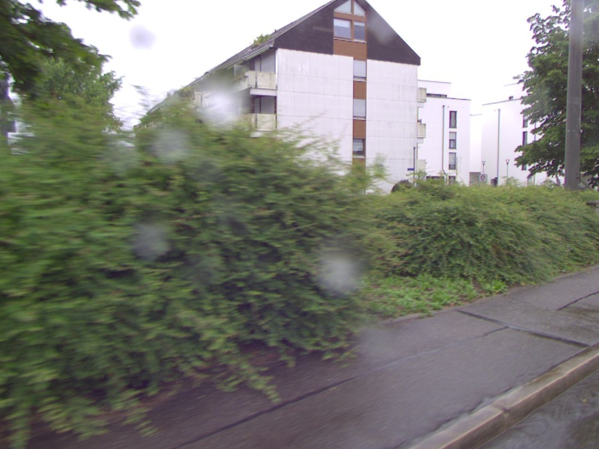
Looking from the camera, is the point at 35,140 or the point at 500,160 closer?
the point at 35,140

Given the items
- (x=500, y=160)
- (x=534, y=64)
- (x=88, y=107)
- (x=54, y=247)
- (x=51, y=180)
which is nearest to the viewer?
(x=54, y=247)

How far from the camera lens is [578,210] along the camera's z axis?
9.86m

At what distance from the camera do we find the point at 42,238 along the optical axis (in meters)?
2.87

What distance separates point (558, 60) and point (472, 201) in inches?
750

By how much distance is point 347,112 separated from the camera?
36.3 meters

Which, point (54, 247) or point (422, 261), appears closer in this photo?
point (54, 247)

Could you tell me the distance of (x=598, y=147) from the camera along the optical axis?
21.9 metres

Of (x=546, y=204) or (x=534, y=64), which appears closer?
(x=546, y=204)

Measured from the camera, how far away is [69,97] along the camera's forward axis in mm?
49878

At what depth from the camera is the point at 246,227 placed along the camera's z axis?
381 cm

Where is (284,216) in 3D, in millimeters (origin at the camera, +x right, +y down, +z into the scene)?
(-118, -64, 3915)

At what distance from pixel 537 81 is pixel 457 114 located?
1923 inches

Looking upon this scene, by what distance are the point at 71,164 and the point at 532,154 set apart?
1043 inches

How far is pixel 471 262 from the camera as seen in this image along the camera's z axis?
720 cm

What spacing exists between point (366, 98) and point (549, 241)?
98.1ft

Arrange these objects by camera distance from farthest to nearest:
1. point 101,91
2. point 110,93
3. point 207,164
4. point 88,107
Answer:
point 110,93 → point 101,91 → point 88,107 → point 207,164

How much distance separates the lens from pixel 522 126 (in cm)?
7328

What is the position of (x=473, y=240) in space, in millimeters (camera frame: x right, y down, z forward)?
(2441, 209, 7312)

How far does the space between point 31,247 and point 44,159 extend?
0.84m

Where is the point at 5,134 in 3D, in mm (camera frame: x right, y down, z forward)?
(-2160, -633, 3625)

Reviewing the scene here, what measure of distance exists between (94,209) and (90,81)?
53.3 meters

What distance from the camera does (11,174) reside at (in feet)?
9.78
